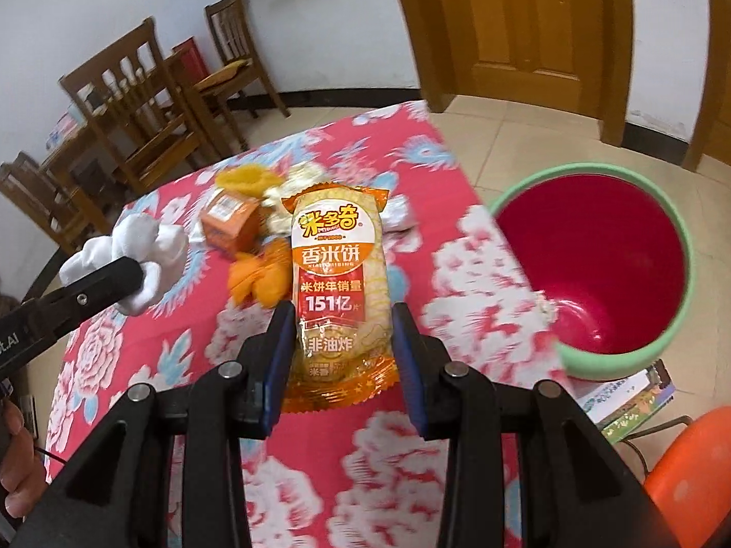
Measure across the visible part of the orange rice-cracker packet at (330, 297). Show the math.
Physical span: about 3.7 cm
Edge pixels: (292, 297), (390, 297)
Apparent span = 390 - 292 = 98 px
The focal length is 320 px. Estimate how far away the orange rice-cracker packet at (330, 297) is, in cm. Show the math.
Distance = focal length * physical span / apparent span = 320 * 3.7 / 98 = 12.1 cm
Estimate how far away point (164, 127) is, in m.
1.05
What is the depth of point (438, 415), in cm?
6.4
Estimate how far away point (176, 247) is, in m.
0.16
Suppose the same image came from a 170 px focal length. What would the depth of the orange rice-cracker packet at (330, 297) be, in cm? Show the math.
Distance = focal length * physical span / apparent span = 170 * 3.7 / 98 = 6.4 cm
